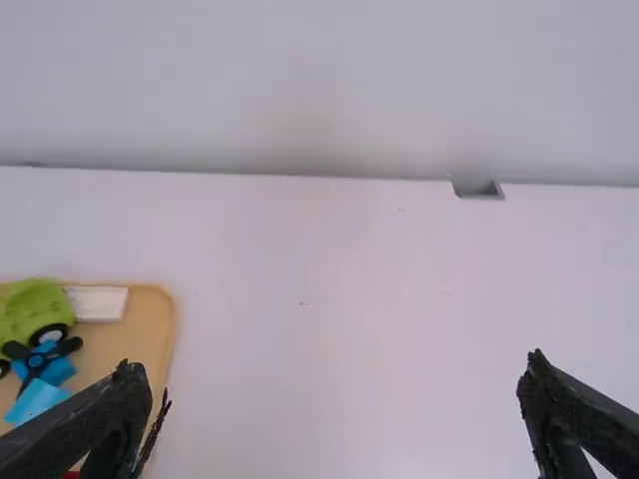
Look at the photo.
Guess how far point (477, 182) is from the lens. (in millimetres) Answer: Approximately 540 millimetres.
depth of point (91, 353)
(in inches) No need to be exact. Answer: 13 inches.
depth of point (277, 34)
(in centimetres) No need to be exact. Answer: Somewhere near 38 centimetres.
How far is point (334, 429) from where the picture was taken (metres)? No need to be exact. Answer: Looks like 0.32 metres.
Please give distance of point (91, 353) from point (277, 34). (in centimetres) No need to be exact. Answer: 34 centimetres or so.
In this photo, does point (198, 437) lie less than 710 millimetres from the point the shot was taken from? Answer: yep
